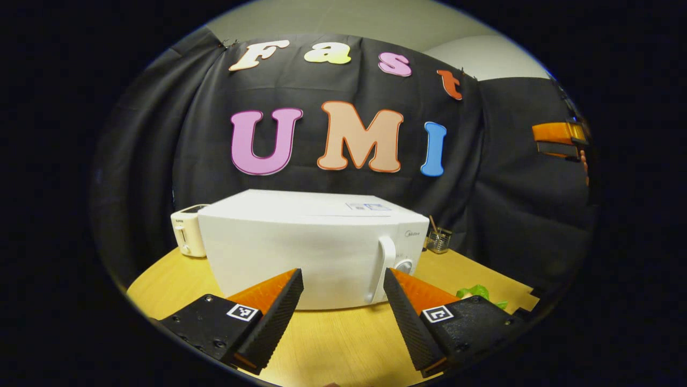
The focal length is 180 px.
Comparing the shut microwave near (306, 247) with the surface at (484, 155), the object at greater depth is the surface at (484, 155).
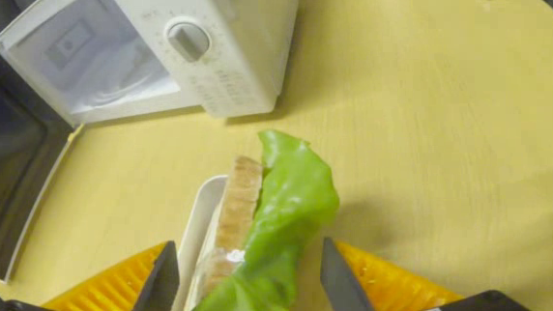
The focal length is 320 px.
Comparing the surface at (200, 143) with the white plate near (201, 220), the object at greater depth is the surface at (200, 143).
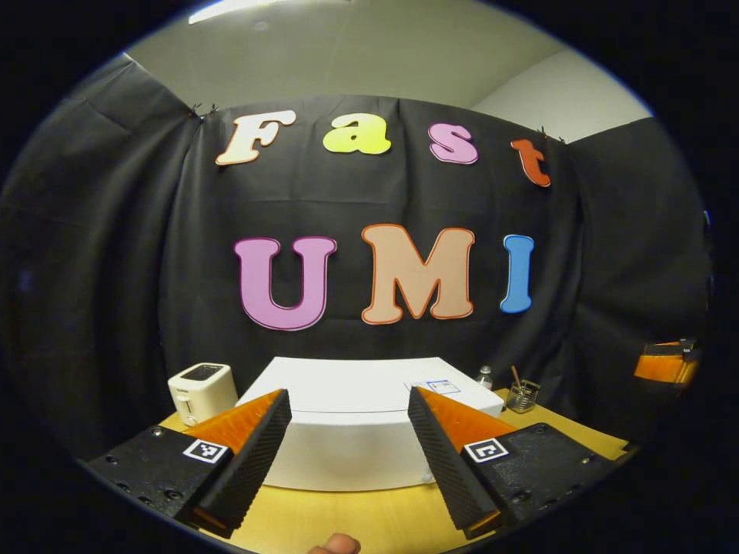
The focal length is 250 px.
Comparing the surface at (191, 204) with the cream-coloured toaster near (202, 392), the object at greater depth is the surface at (191, 204).
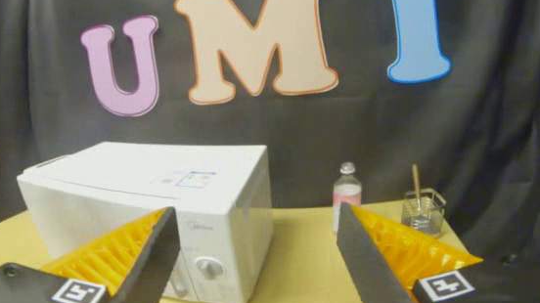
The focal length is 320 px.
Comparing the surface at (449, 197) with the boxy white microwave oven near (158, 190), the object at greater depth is the surface at (449, 197).
